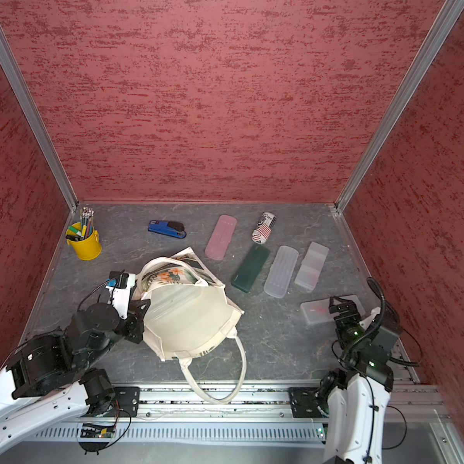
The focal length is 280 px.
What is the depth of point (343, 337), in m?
0.73
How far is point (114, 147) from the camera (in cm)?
104.5
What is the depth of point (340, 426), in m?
0.57
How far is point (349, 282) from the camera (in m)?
1.00
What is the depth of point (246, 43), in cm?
77.6
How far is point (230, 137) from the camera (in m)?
1.01
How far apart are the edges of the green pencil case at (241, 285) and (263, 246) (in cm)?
18.4
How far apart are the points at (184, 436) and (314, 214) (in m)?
0.94
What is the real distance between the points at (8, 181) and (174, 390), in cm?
78.0
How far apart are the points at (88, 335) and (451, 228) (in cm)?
91.0
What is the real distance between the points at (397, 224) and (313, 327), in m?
0.45
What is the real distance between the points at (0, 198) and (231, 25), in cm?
80.3
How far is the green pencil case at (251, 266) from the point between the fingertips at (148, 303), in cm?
48.9
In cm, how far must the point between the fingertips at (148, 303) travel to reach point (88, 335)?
22.7
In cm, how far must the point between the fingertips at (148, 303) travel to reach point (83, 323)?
23.6
